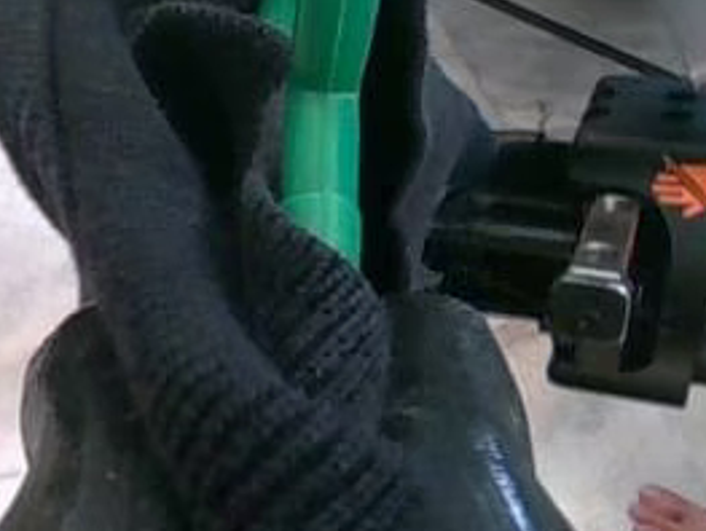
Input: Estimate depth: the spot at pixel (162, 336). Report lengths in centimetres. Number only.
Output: 6.6
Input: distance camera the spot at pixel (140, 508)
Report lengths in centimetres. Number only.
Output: 6.1
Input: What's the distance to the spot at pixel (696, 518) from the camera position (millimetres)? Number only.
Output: 965
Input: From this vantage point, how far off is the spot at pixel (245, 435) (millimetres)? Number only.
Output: 60
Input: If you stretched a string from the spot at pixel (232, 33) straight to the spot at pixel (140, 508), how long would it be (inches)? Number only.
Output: 1.9
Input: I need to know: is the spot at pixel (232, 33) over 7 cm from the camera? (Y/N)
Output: Y.
